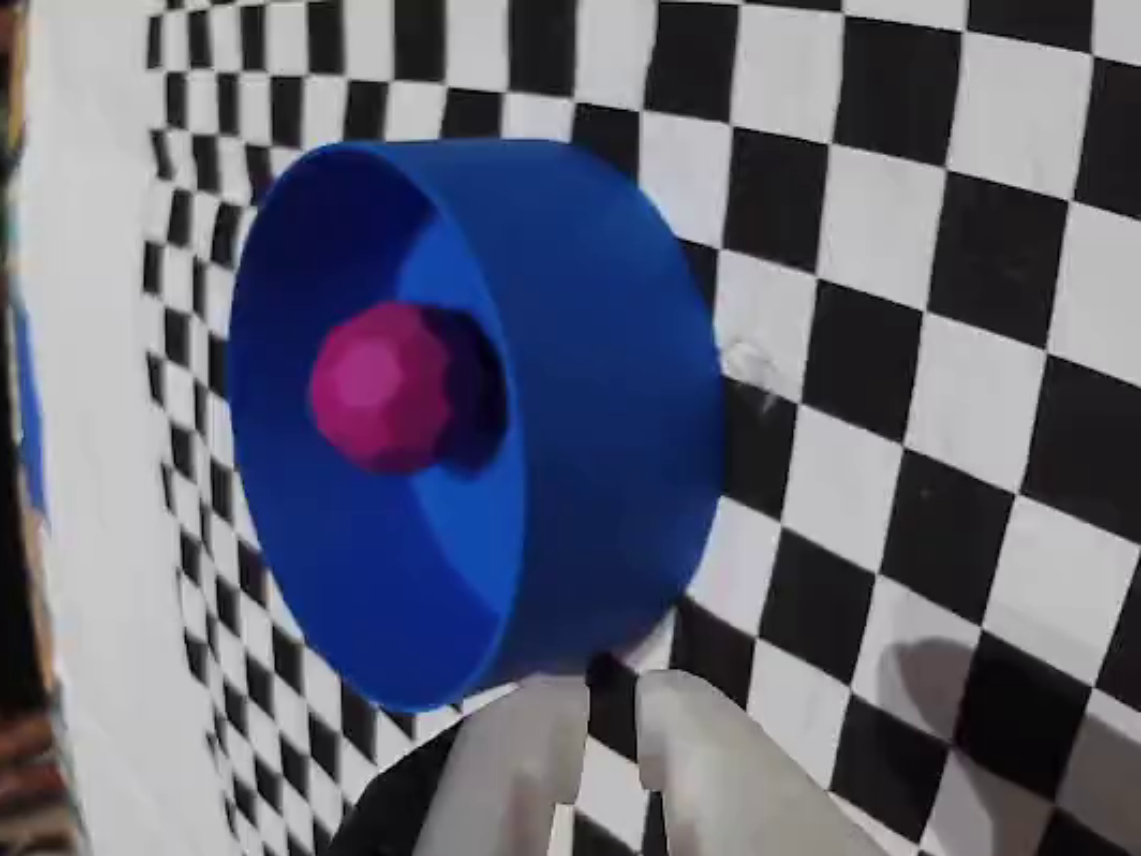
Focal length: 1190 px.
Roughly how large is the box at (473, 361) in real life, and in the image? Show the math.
Actual size ≈ 8.9 cm
Edges: (466, 139), (485, 690)
Size in pixels = √((485 - 466)² + (690 - 139)²) = 551 px
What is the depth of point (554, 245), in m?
0.17
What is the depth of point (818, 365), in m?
0.17
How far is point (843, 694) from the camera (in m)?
0.18
